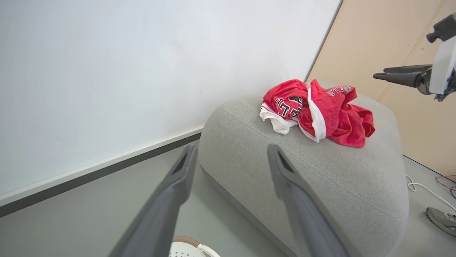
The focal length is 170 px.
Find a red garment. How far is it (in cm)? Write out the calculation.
Pixel: (337, 120)
Edges: (263, 101), (373, 121)
Apparent size = √((373 − 263)² + (121 − 101)²) = 112 px
Actual size ≈ 27.2 cm
Distance from the camera = focal length × actual size / apparent size = 170 × 27.2 / 112 = 41.3 cm
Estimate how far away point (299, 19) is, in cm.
96.7
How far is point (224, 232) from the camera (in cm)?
54.5
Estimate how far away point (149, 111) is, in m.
0.602
